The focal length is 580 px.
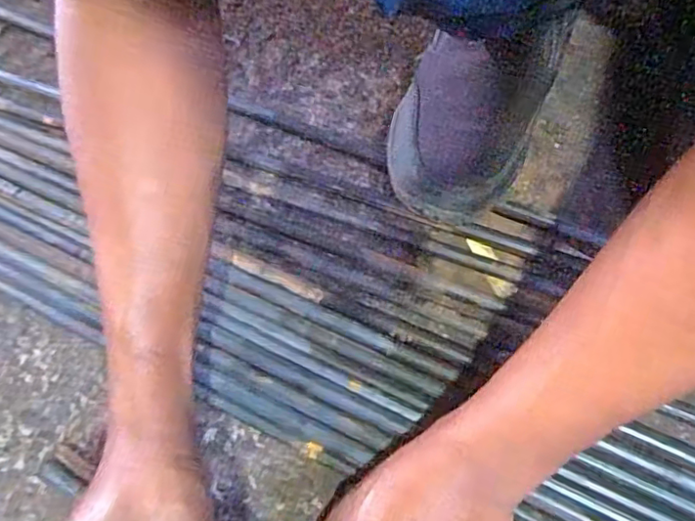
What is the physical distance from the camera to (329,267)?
1.325 ft

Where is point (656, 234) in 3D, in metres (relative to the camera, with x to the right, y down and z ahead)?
(0.117, -0.010, 0.208)

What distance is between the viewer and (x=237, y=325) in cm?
38.3

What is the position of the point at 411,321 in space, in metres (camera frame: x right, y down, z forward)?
(0.044, 0.039, 0.380)

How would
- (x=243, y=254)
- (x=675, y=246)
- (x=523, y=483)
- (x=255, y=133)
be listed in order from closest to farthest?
(x=675, y=246), (x=523, y=483), (x=243, y=254), (x=255, y=133)

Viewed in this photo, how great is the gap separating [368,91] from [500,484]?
32.6 centimetres

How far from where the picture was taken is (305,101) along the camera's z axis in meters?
0.485

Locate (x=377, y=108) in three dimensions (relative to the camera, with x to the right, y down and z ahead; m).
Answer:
(0.028, -0.124, 0.471)

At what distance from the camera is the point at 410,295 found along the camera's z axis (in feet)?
1.278

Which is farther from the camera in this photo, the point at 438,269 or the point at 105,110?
the point at 438,269

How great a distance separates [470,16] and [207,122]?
0.638ft

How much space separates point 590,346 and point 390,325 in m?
0.166

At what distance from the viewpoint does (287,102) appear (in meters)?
0.486

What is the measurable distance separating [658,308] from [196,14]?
277mm

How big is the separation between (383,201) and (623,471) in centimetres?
23.6

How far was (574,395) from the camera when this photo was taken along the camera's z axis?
236mm

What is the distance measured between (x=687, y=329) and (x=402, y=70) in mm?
346

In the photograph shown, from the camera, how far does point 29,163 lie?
1.560 feet

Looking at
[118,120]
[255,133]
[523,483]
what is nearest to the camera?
[523,483]

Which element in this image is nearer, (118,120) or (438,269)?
(118,120)

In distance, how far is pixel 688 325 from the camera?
0.202 metres

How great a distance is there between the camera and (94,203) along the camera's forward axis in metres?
0.319

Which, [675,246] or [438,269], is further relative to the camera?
[438,269]
